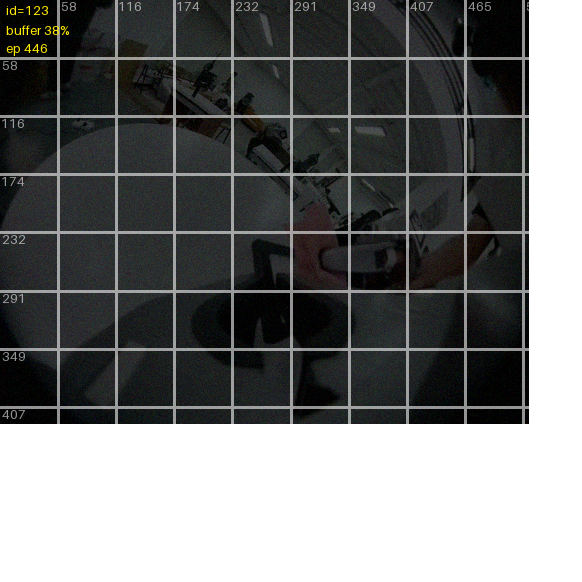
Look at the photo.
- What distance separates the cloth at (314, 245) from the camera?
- Close to 13.2 cm.
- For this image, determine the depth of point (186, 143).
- It's roughly 17.6 cm from the lens.
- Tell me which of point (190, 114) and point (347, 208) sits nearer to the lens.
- Going with point (190, 114).
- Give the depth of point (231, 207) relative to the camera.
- About 17.3 cm from the camera.
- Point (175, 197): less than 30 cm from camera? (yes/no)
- Yes
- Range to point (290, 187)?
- About 130.5 cm from the camera.
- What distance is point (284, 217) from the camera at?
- Approximately 27.0 cm.
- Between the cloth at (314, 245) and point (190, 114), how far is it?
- Looks like 185.6 cm.
